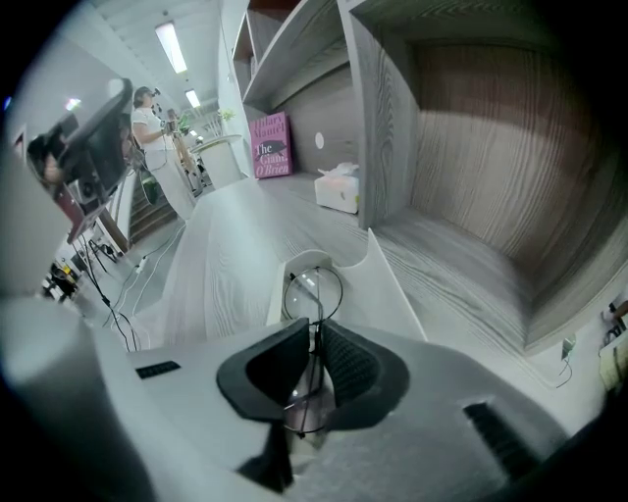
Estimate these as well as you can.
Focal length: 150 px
### Where in the image do you see any case, and how far from the camera (in cm)? If something is missing from the image, reply "absent".
(390, 289), 13.4 cm

